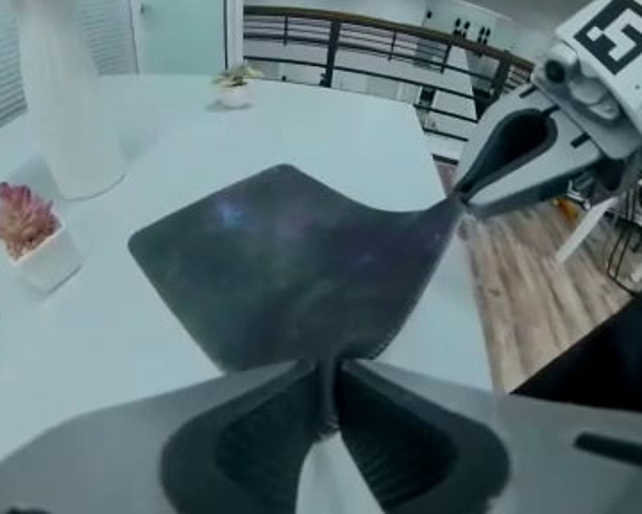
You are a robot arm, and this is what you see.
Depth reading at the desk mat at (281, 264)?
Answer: 224 mm
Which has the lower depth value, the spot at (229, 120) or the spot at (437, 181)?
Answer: The spot at (437, 181)
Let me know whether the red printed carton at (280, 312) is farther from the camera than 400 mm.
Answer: I can't see the red printed carton here.
